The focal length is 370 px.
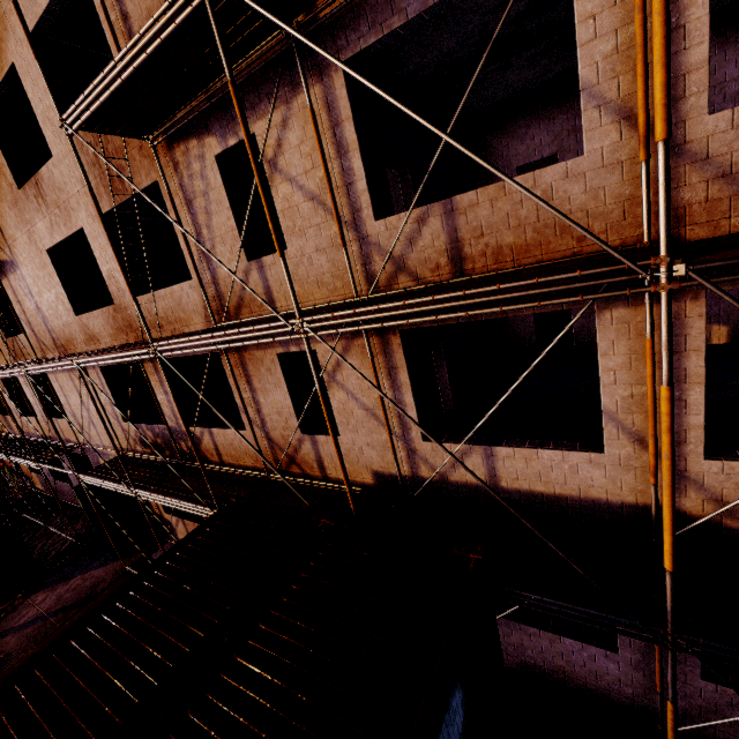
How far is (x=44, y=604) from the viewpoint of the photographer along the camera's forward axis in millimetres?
13281

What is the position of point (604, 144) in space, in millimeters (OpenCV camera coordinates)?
(2683, -2564, 4219)

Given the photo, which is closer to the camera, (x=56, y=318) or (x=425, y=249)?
(x=425, y=249)

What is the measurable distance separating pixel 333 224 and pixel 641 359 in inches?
197

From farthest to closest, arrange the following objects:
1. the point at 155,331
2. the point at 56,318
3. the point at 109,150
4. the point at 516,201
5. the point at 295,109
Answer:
the point at 56,318, the point at 155,331, the point at 109,150, the point at 295,109, the point at 516,201

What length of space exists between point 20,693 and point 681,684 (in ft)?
31.0

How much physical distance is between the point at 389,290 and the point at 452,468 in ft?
11.3

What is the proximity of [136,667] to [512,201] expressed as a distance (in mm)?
7253

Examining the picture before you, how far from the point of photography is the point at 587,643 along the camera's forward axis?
674 centimetres

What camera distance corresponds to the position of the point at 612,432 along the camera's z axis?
207 inches

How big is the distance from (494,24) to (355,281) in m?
4.93

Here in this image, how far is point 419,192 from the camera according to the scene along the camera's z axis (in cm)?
524

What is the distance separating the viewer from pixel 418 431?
696 centimetres

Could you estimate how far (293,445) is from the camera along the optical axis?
899cm

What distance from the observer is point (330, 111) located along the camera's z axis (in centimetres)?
567

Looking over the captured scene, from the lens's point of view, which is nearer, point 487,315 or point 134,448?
point 487,315

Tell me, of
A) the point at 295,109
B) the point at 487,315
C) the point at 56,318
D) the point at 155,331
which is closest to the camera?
the point at 487,315

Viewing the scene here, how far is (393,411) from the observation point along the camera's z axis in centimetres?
710

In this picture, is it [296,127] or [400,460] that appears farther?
[400,460]

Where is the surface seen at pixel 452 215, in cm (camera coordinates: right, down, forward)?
(119, -222, 531)

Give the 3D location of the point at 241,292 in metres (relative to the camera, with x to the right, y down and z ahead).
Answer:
(-2.78, -1.67, 8.05)

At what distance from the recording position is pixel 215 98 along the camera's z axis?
6348 millimetres

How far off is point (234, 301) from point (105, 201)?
474 centimetres
